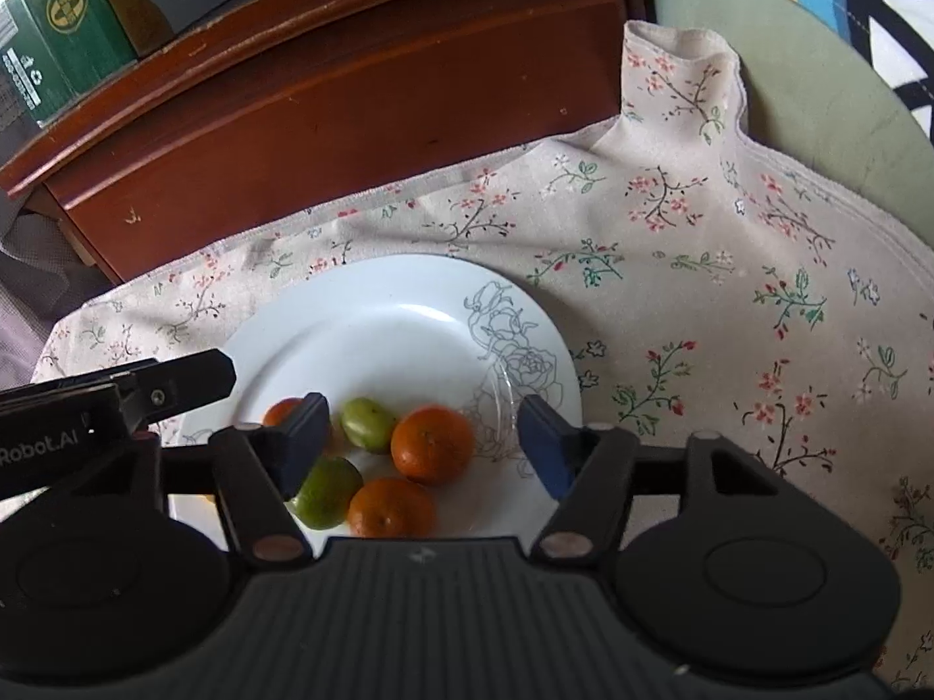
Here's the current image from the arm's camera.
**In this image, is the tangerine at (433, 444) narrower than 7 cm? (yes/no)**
Yes.

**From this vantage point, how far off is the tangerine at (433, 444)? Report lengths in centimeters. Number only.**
17.7

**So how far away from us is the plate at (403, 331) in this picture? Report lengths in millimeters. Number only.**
250

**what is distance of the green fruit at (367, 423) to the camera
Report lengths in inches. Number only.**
7.8

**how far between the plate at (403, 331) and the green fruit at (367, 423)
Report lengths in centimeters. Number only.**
6.4

